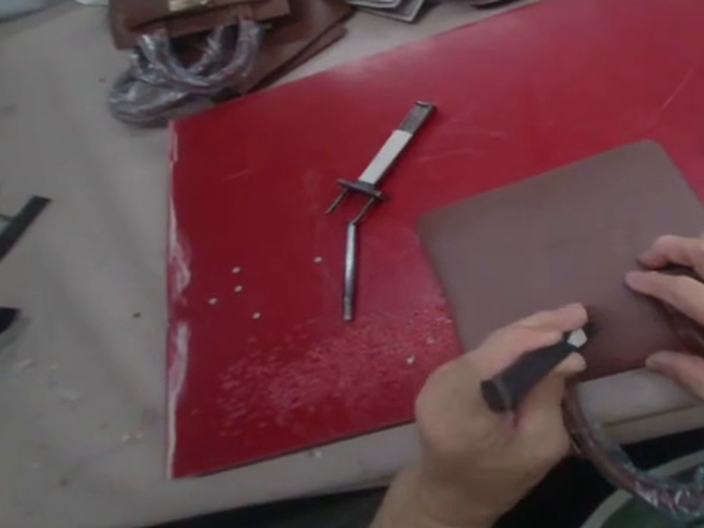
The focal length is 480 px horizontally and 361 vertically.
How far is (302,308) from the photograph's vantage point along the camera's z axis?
39.7 centimetres

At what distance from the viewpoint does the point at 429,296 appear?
34.1 cm

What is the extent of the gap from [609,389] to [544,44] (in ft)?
1.124

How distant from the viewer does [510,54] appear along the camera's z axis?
0.346 m

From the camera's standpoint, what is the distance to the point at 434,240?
347 millimetres

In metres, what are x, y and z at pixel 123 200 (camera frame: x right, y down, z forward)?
(-0.206, -0.088, 0.556)

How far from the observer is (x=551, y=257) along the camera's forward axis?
296 mm

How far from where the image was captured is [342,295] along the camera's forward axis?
0.375m

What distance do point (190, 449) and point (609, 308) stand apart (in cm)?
30.6

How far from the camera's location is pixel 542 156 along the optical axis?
0.311 metres

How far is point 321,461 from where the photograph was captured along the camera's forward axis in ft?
1.261

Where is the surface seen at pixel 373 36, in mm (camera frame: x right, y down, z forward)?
(11, -297, 450)

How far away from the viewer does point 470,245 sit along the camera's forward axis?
0.330 metres

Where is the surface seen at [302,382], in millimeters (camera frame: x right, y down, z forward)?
(-25, 99, 382)
